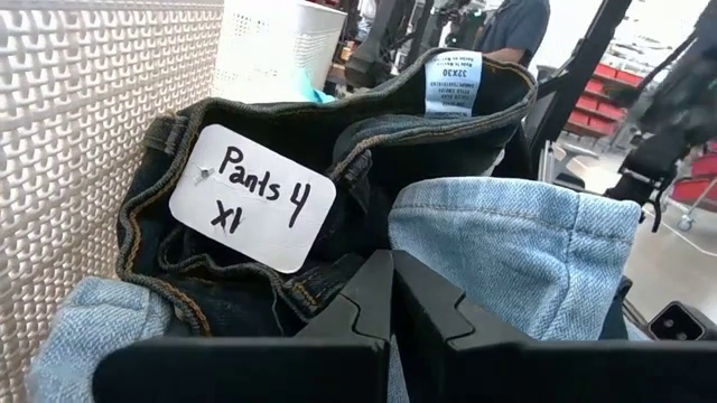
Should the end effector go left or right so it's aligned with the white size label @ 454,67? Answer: Right.
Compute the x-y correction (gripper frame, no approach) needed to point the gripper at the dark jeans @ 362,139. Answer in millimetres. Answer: Left by 10 millimetres / up by 32 millimetres.
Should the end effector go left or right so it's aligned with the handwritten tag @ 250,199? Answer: Left.
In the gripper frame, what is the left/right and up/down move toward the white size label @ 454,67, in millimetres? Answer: Right by 39 millimetres / up by 58 millimetres.
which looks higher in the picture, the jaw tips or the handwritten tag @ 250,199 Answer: The handwritten tag @ 250,199.
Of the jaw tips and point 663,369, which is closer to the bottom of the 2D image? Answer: Point 663,369.
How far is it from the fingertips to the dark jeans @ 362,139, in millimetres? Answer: Roughly 51 millimetres.
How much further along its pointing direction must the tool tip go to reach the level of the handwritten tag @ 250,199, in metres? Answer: Roughly 0.021 metres.
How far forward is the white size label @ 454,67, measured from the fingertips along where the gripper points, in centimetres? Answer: Roughly 11.1 centimetres.
